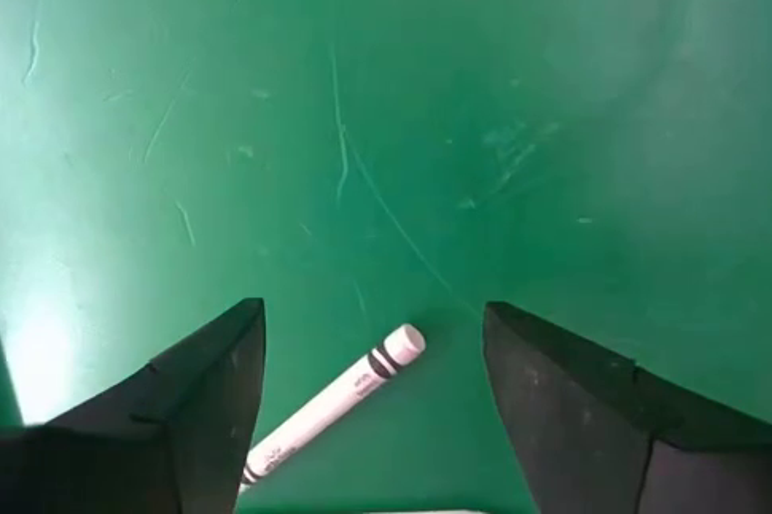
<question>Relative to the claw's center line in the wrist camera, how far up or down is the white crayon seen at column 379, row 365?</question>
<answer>Down 2.7 centimeters</answer>
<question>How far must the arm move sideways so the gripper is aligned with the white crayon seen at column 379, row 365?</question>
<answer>Right 0.4 centimeters</answer>
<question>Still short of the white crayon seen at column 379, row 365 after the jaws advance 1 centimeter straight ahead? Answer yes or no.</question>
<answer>Yes</answer>
